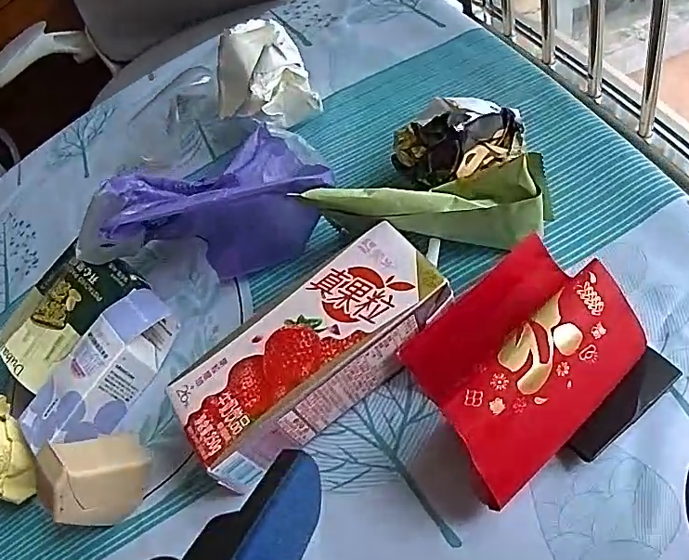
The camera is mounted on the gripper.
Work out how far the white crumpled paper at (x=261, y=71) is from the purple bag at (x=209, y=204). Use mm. Somewhere around 103 mm.
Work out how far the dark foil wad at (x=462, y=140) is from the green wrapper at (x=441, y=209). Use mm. Somewhere around 40 mm.
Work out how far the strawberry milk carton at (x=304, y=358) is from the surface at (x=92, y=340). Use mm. Somewhere around 137 mm.
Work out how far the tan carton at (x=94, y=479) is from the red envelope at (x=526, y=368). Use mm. Somewhere around 203 mm.
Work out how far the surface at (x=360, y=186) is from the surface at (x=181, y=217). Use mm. Somewhere around 112 mm.
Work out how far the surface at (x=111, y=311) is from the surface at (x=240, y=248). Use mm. Somewhere around 84 mm.
